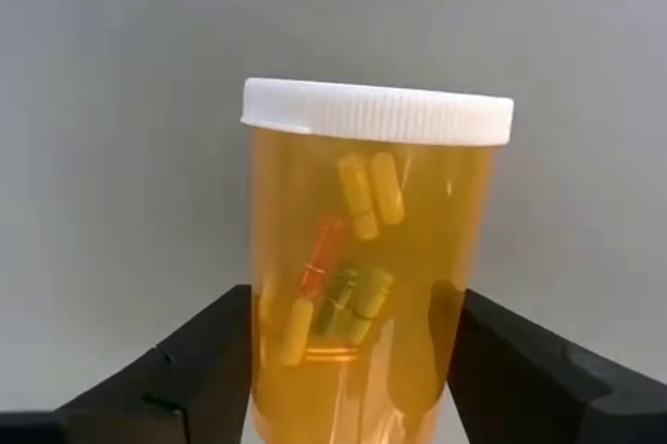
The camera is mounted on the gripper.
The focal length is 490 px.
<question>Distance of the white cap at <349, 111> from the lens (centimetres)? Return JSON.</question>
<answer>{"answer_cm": 7.1}</answer>
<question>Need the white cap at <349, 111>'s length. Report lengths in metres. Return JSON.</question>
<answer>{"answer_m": 0.043}</answer>
